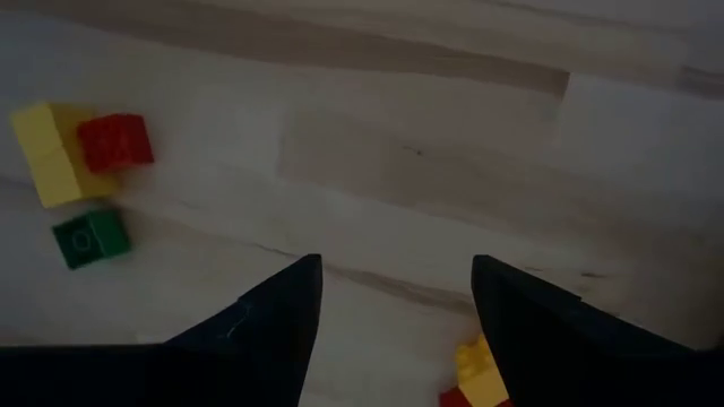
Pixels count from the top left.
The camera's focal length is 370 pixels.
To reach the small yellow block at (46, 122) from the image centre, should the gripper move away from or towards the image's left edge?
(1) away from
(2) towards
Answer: (2) towards
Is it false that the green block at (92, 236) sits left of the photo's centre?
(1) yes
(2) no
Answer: (2) no
